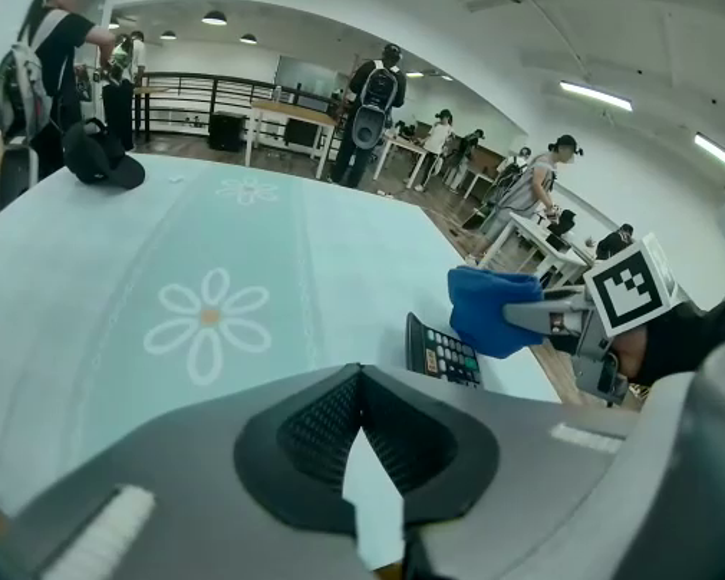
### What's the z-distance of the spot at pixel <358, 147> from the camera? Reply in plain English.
That's 2040 mm.

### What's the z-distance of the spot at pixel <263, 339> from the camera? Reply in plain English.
That's 239 mm.

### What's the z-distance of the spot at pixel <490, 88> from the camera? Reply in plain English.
That's 2545 mm.

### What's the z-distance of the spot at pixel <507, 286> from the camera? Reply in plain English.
That's 249 mm.

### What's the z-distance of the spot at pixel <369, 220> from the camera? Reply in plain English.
That's 538 mm.

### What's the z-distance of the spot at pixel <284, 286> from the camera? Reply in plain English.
That's 303 mm.

